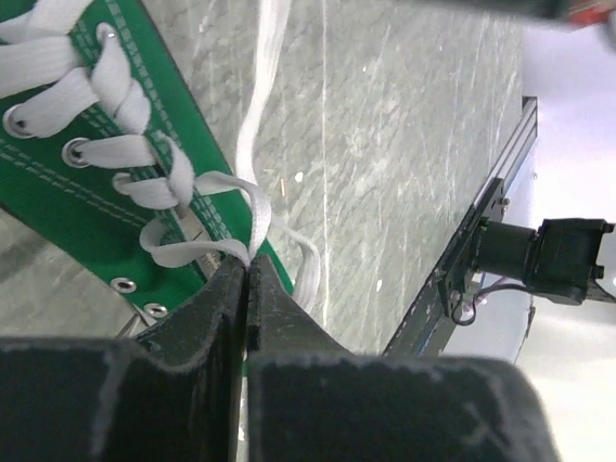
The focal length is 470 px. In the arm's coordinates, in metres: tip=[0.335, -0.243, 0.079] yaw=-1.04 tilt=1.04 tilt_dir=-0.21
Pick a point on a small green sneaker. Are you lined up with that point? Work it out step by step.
Small green sneaker: pixel (11, 66)
Spot straight below the gripper: (213, 248)
Gap right in the image ≈ -0.058 m
Gap up in the image ≈ 0.056 m
Image right, in the arm's axes = (cos(yaw), sin(yaw)) = (cos(-1.04), sin(-1.04)) = (0.506, -0.862)
Image up, in the arm's axes = (-sin(yaw), cos(yaw)) = (0.862, 0.506)
Move = gap right × image right + gap up × image up = -0.058 × (0.506, -0.862) + 0.056 × (0.862, 0.506) = (0.019, 0.078) m
Target = tip + move = (0.335, -0.243) + (0.019, 0.078) = (0.354, -0.165) m
Distance to move = √(0.019² + 0.078²) = 0.080 m
Lined up (within 0.02 m)? 0.080 ≥ 0.02, so no
